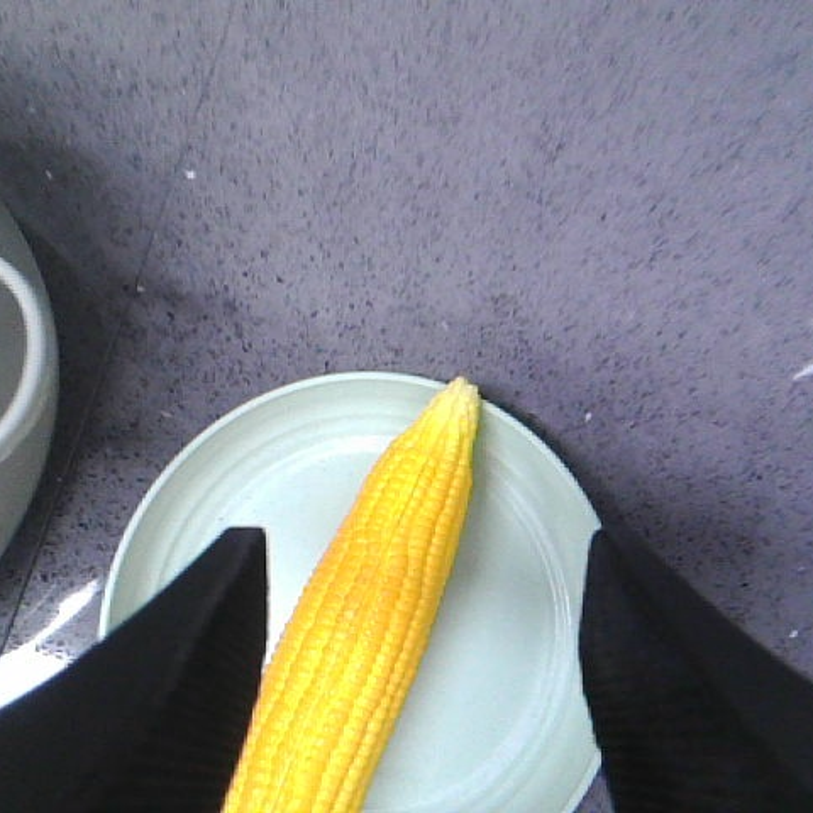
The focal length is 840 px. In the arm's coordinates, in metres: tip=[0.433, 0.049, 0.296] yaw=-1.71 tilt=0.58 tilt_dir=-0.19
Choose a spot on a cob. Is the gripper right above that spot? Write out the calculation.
Cob: at (339, 673)
Going straight down, the gripper lands at: (400, 568)
Offset right in the picture ≈ -0.020 m
Offset up in the picture ≈ -0.035 m
Picture right, in the arm's axes = (cos(yaw), sin(yaw)) = (cos(-1.71), sin(-1.71)) = (-0.139, -0.990)
Picture up, in the arm's axes = (-sin(yaw), cos(yaw)) = (0.990, -0.139)
Move = offset right * picture right + offset up * picture up = -0.020 * (-0.139, -0.990) + (-0.035) * (0.990, -0.139) = (-0.032, 0.025) m
New position = tip + move = (0.433, 0.049) + (-0.032, 0.025) = (0.401, 0.074) m
Length of the move = sqrt((-0.032)^2 + 0.025^2) = 0.041 m
Lined up (within 0.02 m)? 0.041 >= 0.02, so no
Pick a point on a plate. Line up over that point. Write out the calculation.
Plate: at (493, 735)
Going straight down, the gripper lands at: (400, 568)
Offset right in the picture ≈ 0.039 m
Offset up in the picture ≈ -0.063 m
Picture right, in the arm's axes = (cos(yaw), sin(yaw)) = (cos(-1.71), sin(-1.71)) = (-0.139, -0.990)
Picture up, in the arm's axes = (-sin(yaw), cos(yaw)) = (0.990, -0.139)
Move = offset right * picture right + offset up * picture up = 0.039 * (-0.139, -0.990) + (-0.063) * (0.990, -0.139) = (-0.068, -0.030) m
New position = tip + move = (0.433, 0.049) + (-0.068, -0.030) = (0.365, 0.019) m
Length of the move = sqrt((-0.068)^2 + (-0.030)^2) = 0.074 m
Already lined up (within 0.02 m)? 0.074 >= 0.02, so no
